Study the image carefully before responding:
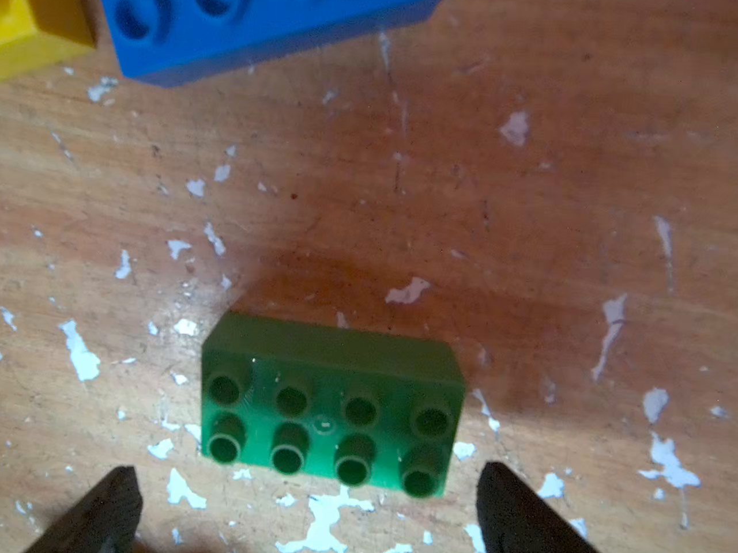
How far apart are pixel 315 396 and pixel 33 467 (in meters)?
0.119

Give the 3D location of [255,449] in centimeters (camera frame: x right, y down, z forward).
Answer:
(-2.9, 4.1, 9.6)

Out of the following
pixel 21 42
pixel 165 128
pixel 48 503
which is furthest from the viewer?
pixel 48 503

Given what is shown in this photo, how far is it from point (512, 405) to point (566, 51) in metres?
0.085

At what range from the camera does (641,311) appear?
111 mm

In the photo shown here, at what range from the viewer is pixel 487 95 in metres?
0.095

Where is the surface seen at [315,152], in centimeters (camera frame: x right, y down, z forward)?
(-1.4, -2.9, 9.7)

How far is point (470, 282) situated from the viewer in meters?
0.108

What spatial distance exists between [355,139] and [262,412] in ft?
0.221

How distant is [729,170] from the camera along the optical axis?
102mm

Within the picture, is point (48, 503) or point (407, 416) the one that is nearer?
point (407, 416)

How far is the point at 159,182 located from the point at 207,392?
0.177 ft

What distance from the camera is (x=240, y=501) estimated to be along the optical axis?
0.129 m

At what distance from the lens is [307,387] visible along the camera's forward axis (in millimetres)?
89

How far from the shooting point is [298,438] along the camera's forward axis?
9.4 cm

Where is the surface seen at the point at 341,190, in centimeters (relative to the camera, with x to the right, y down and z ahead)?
(-0.8, -2.1, 10.0)

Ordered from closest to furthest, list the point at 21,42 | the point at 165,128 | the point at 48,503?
the point at 21,42
the point at 165,128
the point at 48,503

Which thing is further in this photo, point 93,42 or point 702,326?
point 702,326

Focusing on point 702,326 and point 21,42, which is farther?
point 702,326

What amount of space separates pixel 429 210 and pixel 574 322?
48 mm

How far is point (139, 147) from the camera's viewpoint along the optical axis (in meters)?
0.095

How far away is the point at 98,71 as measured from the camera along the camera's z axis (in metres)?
0.090
